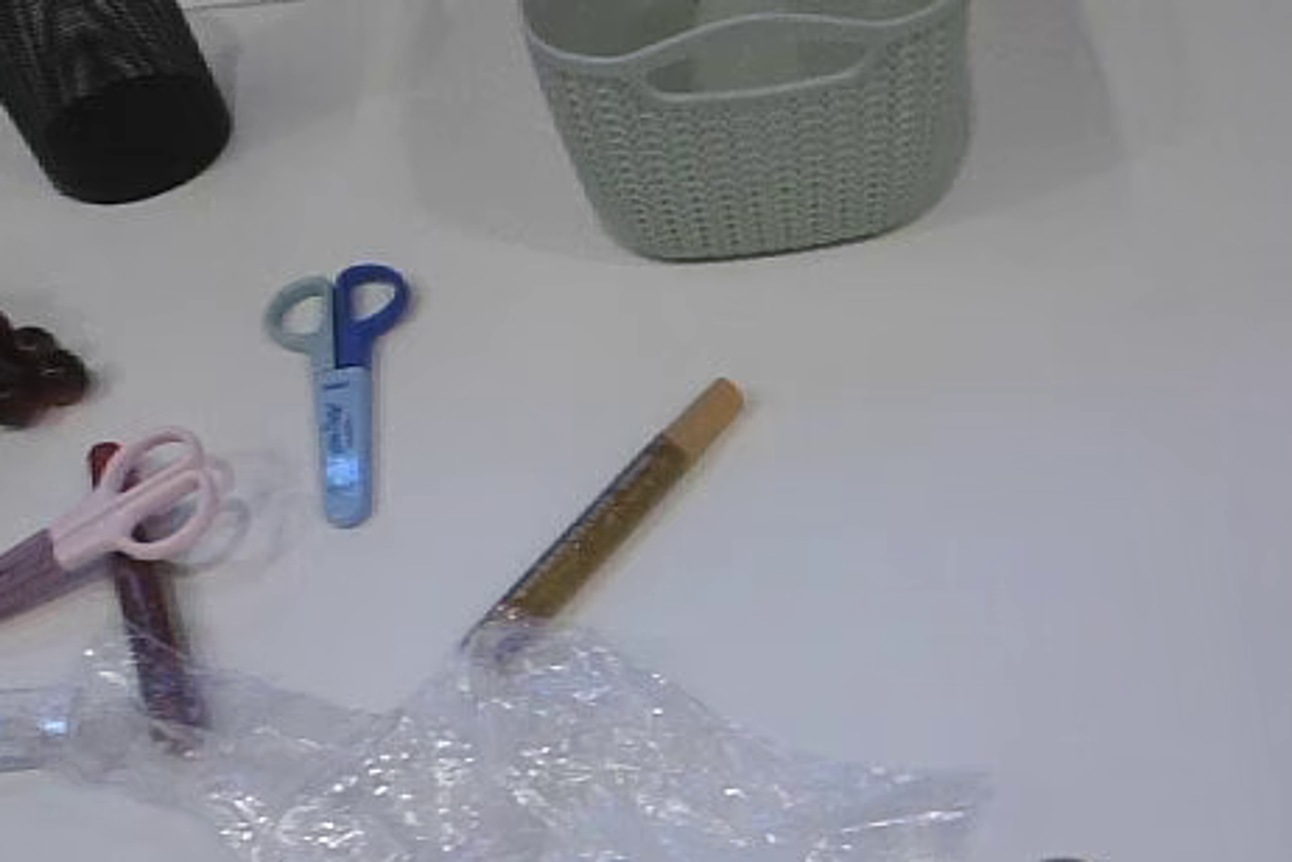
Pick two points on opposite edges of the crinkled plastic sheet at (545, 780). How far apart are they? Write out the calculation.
True size ~ 26.8 cm
Edge pixels: (77, 706), (966, 847)
Apparent size = sqrt((966 - 77)**2 + (847 - 706)**2) = 900 px
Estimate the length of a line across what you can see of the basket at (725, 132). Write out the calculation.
True size ~ 14.3 cm
Edge pixels: (560, 130), (966, 130)
Apparent size = 966 - 560 = 406 px
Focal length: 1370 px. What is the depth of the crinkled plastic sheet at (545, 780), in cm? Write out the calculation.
Distance = focal length * true size / apparent size = 1370 * 26.8 / 900 = 40.8 cm
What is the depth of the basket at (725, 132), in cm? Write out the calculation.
Distance = focal length * true size / apparent size = 1370 * 14.3 / 406 = 48.3 cm
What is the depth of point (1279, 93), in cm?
53.1
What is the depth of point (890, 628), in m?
0.409
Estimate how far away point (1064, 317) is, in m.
0.475
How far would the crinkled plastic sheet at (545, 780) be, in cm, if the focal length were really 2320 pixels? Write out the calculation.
Distance = focal length * true size / apparent size = 2320 * 26.8 / 900 = 69.1 cm
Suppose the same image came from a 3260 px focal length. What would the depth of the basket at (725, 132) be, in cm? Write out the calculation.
Distance = focal length * true size / apparent size = 3260 * 14.3 / 406 = 114.8 cm
